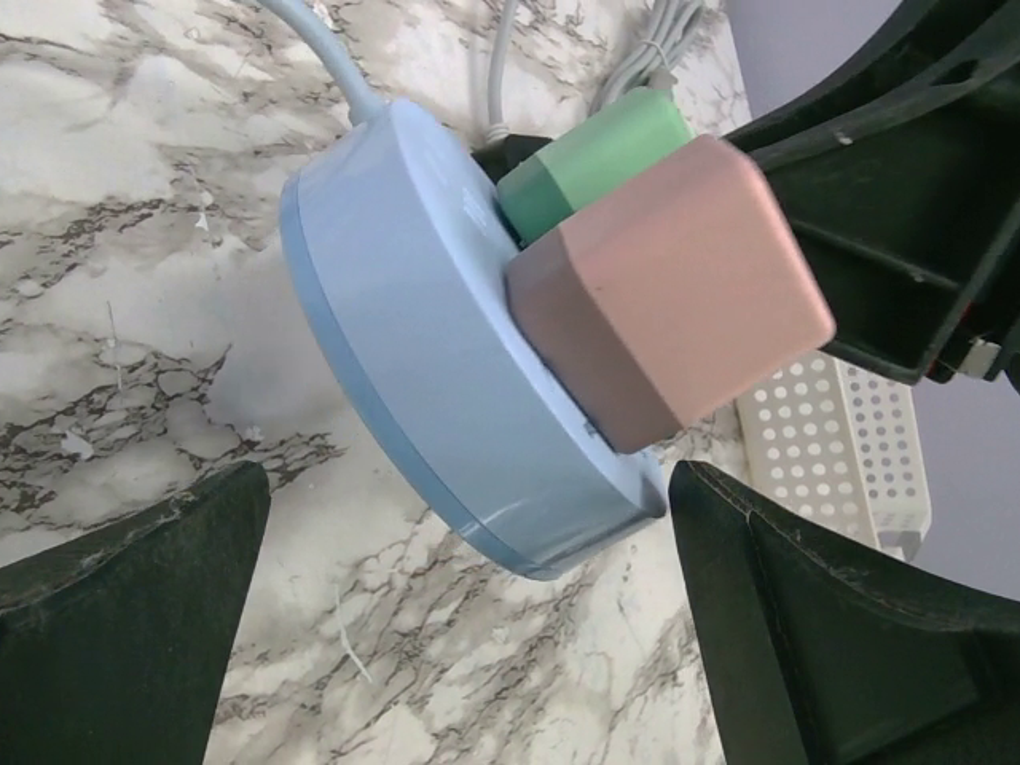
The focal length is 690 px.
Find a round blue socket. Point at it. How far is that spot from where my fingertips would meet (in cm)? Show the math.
Where the fingertips would meet: pixel (471, 478), depth ~ 14.9 cm
Round blue socket: pixel (397, 246), depth ~ 10.7 cm
Ahead = object depth - fingertip depth = 10.7 - 14.9 = -4.2 cm
Right of the fingertips ~ -0.9 cm
Down from the fingertips ~ -4.1 cm
Straight-line distance = sqrt(ahead**2 + right**2 + down**2) = sqrt((-4.2)**2 + (-0.9)**2 + (-4.1)**2) = 5.9 cm
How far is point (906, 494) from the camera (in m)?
0.639
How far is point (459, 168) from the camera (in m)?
0.148
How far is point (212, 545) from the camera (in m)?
0.119
